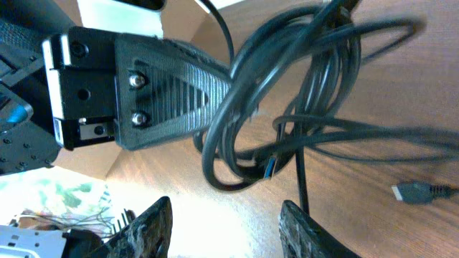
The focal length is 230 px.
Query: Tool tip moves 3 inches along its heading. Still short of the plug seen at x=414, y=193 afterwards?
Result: Yes
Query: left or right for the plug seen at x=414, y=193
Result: Right
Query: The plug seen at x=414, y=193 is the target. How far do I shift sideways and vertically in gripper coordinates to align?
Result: Right by 7.3 inches and down by 3.3 inches
